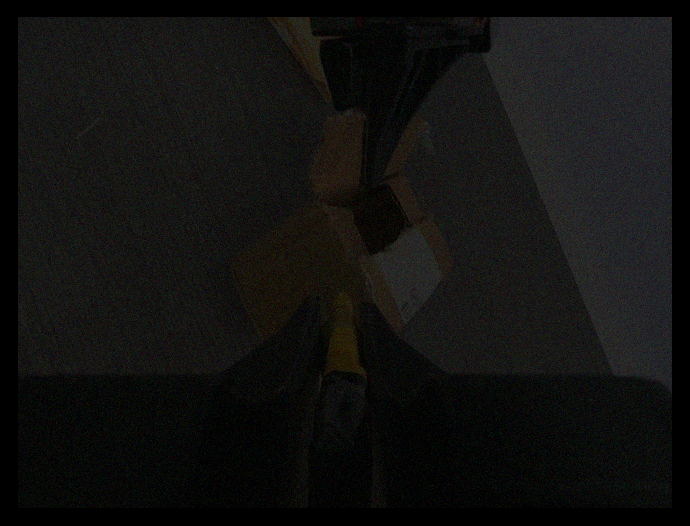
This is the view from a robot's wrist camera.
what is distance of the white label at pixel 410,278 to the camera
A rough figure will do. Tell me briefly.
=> 224mm, roughly.
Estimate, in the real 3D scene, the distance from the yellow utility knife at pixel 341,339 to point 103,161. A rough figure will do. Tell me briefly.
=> About 254mm.
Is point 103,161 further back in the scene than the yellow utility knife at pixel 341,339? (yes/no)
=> yes
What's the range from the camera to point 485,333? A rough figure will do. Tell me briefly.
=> Approximately 478mm.
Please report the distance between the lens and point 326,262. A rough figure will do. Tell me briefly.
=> Roughly 200mm from the viewpoint.
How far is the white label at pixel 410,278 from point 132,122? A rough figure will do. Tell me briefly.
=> Best guess: 235mm.
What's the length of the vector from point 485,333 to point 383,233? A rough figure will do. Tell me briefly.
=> About 272mm apart.
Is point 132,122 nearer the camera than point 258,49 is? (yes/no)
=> yes
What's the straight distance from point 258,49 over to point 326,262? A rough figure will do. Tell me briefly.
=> roughly 281mm
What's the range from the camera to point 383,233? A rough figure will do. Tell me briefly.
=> Looks like 270mm.
